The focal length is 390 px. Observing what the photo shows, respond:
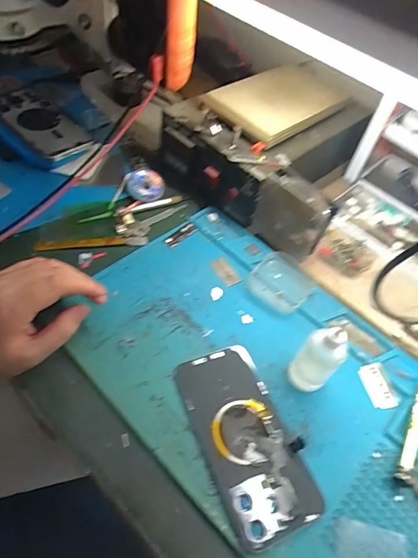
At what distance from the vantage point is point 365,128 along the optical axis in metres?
0.52

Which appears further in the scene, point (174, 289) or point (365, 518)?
point (174, 289)

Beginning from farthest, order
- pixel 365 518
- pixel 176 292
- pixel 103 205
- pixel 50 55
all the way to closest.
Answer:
pixel 50 55 → pixel 103 205 → pixel 176 292 → pixel 365 518

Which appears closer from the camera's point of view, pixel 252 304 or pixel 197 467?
pixel 197 467

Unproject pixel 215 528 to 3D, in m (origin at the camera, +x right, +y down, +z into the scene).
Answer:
(0.005, 0.186, 0.290)

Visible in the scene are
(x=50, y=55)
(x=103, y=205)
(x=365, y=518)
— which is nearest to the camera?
(x=365, y=518)

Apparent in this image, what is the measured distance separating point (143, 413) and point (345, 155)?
0.44 m

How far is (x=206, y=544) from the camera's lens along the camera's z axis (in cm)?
28.4

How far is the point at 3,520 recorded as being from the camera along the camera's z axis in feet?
1.64

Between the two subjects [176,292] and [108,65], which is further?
[108,65]

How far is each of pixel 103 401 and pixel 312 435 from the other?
185 millimetres

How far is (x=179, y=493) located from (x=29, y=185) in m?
0.41

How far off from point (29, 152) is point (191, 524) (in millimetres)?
456

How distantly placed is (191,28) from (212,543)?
1.445 ft

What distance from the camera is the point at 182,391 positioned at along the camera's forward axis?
1.152ft

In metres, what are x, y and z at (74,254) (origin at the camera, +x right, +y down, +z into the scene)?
(-0.151, -0.028, 0.434)

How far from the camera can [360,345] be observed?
405 millimetres

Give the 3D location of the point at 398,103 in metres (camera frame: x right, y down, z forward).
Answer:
(0.229, -0.212, 0.470)

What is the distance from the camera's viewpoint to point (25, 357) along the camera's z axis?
1.062ft

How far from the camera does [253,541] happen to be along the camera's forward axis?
0.935 feet

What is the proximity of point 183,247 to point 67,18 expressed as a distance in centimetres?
26.0

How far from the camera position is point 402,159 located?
24.09 inches

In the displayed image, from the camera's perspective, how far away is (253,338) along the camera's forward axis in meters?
0.40
